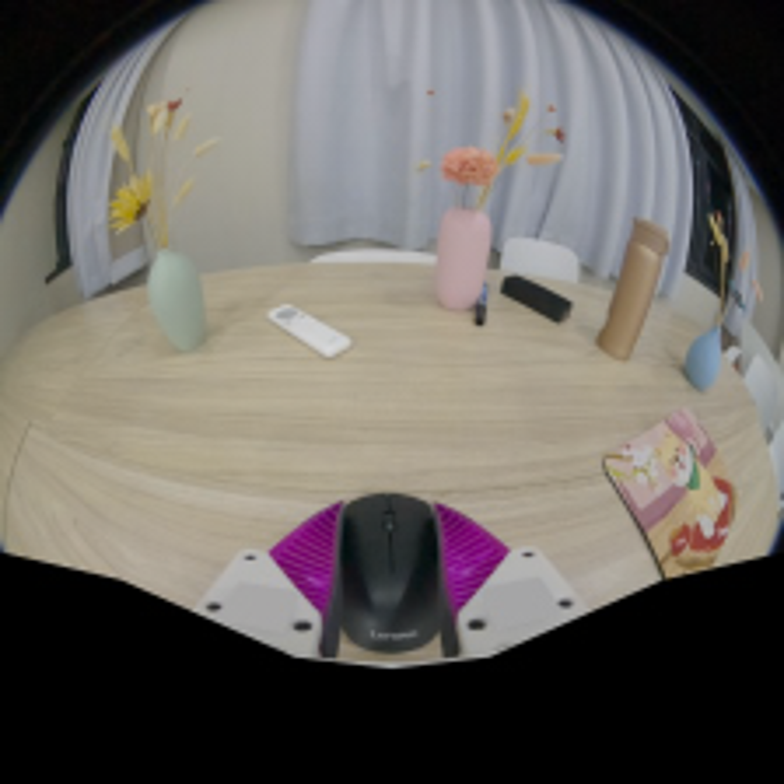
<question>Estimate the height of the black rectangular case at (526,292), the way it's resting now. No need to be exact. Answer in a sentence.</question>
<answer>As it sits, the black rectangular case at (526,292) is 0.03 m tall.</answer>
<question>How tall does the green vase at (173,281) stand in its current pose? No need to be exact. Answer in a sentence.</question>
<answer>In this pose, the height of the green vase at (173,281) is 0.13 m.</answer>
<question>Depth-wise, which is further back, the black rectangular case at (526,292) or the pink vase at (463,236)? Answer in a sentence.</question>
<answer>Depth comparison of the black rectangular case at (526,292) and the pink vase at (463,236): the farther is the black rectangular case.</answer>
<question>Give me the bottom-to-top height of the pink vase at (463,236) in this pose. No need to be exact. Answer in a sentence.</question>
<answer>As it sits, the pink vase at (463,236) is 0.14 m tall.</answer>
